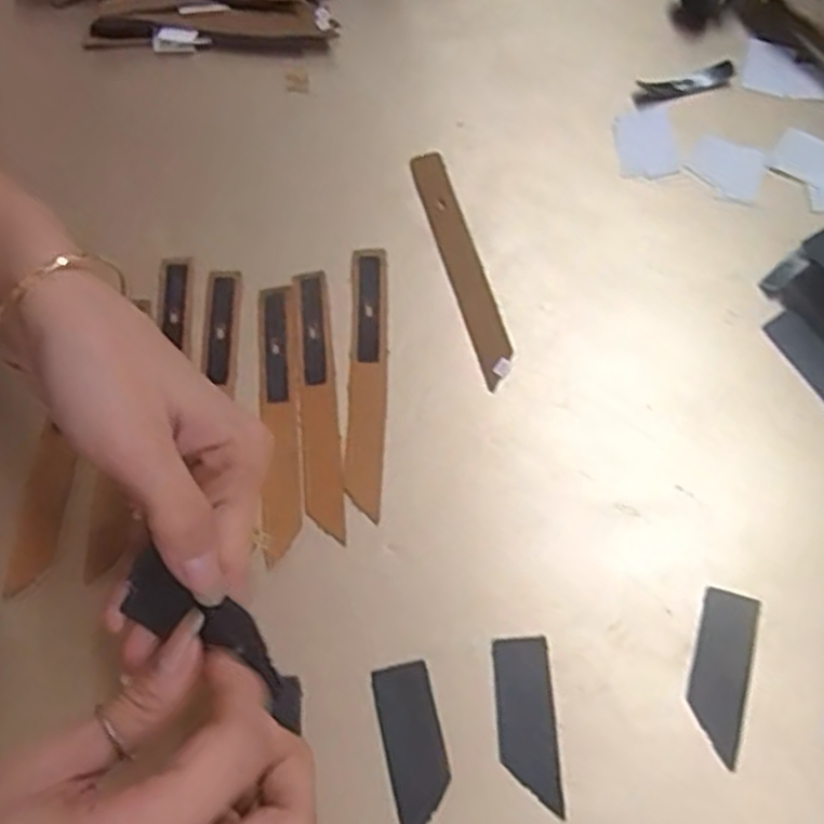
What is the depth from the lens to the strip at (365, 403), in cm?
37.0
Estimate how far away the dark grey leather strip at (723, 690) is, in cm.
32.8
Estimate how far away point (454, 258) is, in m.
0.387
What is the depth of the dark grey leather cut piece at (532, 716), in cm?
32.3
